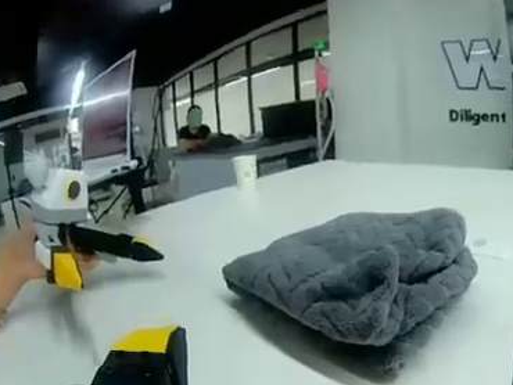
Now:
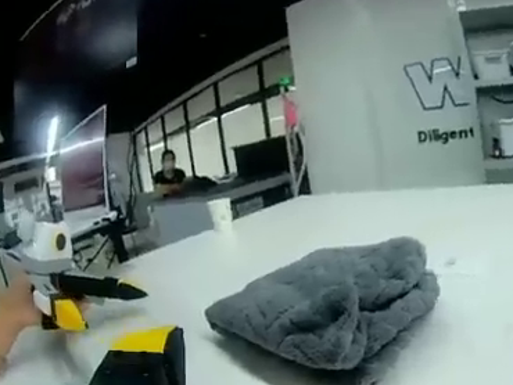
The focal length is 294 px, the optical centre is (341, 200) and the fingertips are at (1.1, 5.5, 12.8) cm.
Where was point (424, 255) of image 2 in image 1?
[464, 229]
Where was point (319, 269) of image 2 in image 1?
[351, 233]
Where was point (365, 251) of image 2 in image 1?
[399, 219]
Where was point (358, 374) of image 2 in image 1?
[389, 352]
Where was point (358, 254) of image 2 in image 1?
[392, 221]
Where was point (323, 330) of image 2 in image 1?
[357, 299]
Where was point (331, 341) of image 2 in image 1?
[367, 312]
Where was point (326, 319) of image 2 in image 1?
[362, 287]
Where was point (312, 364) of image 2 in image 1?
[340, 338]
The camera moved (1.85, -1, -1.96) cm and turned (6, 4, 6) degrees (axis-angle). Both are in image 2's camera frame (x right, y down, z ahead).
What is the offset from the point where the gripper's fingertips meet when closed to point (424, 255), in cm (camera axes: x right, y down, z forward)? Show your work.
In image 1: (464, 229)
Lens distortion: too large to triangulate
Depth by eye ≈ 28.5 cm
Right of the camera ≈ 8.4 cm
Down from the camera ≈ 5.6 cm
From the fingertips = (right, down, depth) - fingertips = (8.4, 5.6, 28.5) - (1.1, 5.5, 12.8) = (7.3, 0.1, 15.7) cm
Would the fingertips close on that exact spot? no
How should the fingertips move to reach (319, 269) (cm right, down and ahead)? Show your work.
In image 1: (351, 233)
Lens distortion: small
Without the rotation = (351, 233) rotated by (-6, -4, -6) degrees = (336, 264)
Parallax in x = 336 - 319 = 17 px
Pixels from centre = 336 - 341 = -5 px
Depth = (focal length · move right - pixels from centre · move ahead) / parallax = (294 · 1.85 - (-5) · (-1.96)) / 17 = (543.9 - 9.8) / 17 = 534.1 / 17 = 31.4 cm
Right of the camera = (x - centre x) · depth / focal length = (319 - 341) · 31.4 / 294 = -2.3 cm
Down from the camera = (y - centre y) · depth / focal length = (269 - 200) · 31.4 / 294 = 7.4 cm
From the fingertips = (right, down, depth) - fingertips = (-2.3, 7.4, 31.4) - (1.1, 5.5, 12.8) = (-3.4, 1.9, 18.6) cm
Would the fingertips close on that exact spot? no
